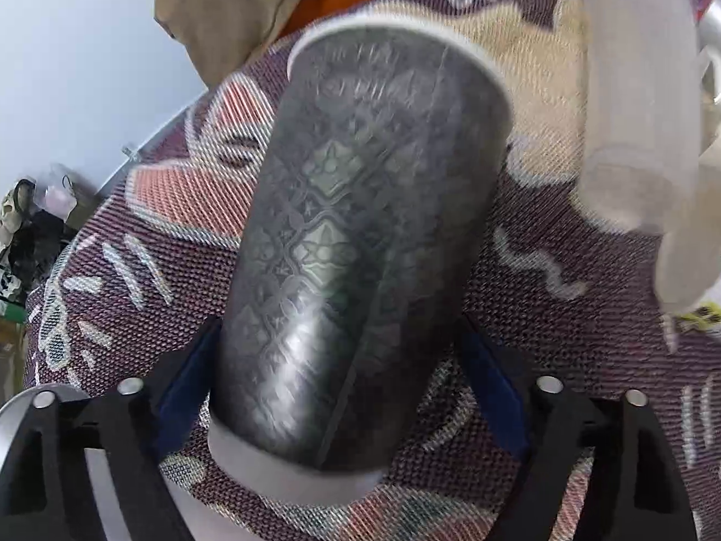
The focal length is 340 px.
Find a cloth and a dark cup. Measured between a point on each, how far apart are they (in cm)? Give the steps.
Cloth: pixel (476, 475), depth ≈ 9.9 cm
Dark cup: pixel (361, 238), depth ≈ 7.9 cm
Difference across the image ≈ 10.8 cm
Depth difference = 9.9 - 7.9 = 2.0 cm
Total distance = √(difference across the image² + depth difference²) = √(10.8² + 2.0²) = 11.0 cm
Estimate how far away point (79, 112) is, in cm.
94.3
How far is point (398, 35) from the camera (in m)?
0.079
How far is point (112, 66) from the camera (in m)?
0.898
